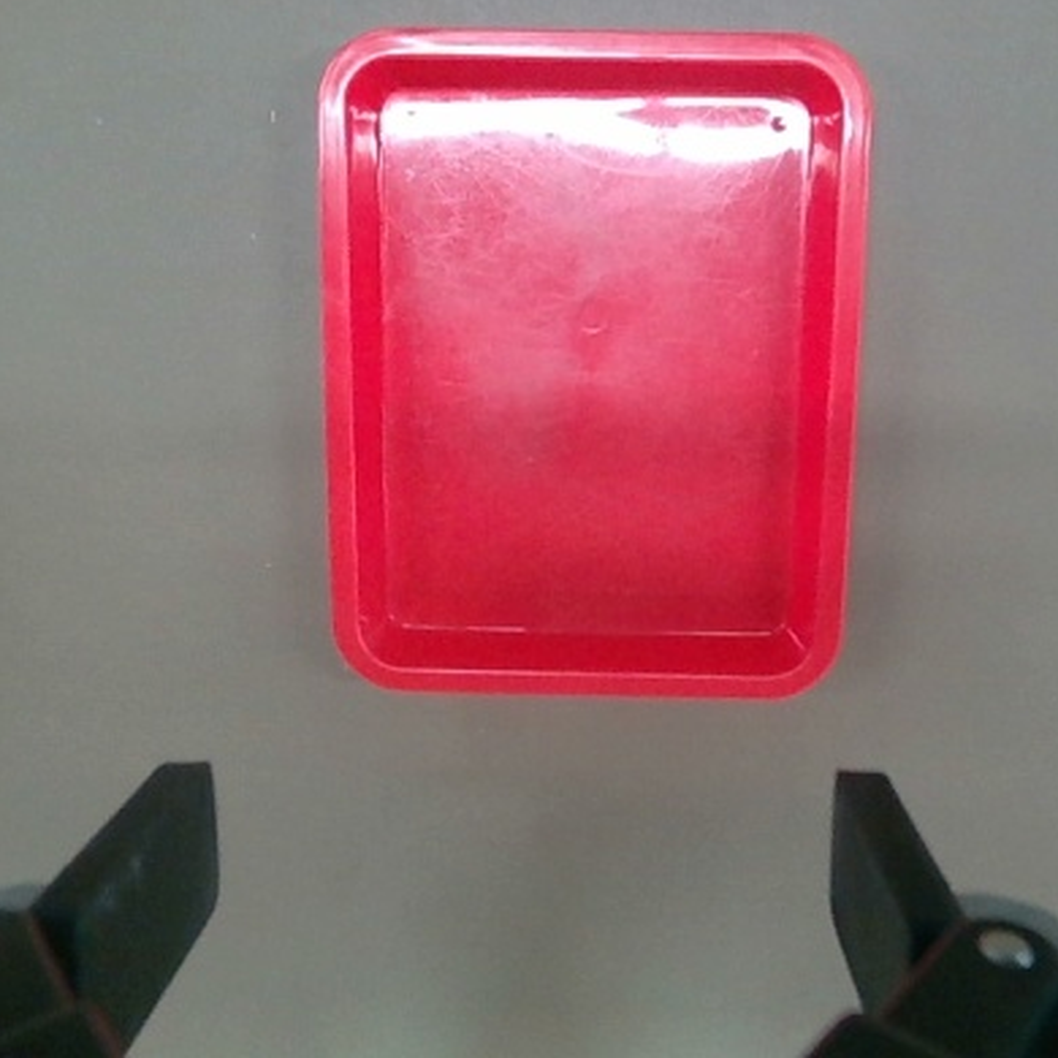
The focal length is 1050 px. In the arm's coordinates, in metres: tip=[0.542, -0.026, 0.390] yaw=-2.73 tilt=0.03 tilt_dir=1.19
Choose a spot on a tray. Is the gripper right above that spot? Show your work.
Tray: at (592, 367)
Spot straight below the gripper: (593, 420)
Offset right in the picture ≈ 0.000 m
Offset up in the picture ≈ 0.027 m
Picture right, in the arm's axes = (cos(yaw), sin(yaw)) = (cos(-2.73), sin(-2.73)) = (-0.916, -0.400)
Picture up, in the arm's axes = (-sin(yaw), cos(yaw)) = (0.400, -0.916)
Move = offset right × picture right + offset up × picture up = 0.000 × (-0.916, -0.400) + 0.027 × (0.400, -0.916) = (0.011, -0.025) m
New position = tip + move = (0.542, -0.026) + (0.011, -0.025) = (0.553, -0.051) m
Distance to move = √(0.011² + (-0.025)²) = 0.027 m
Lined up (within 0.02 m)? 0.027 ≥ 0.02, so no
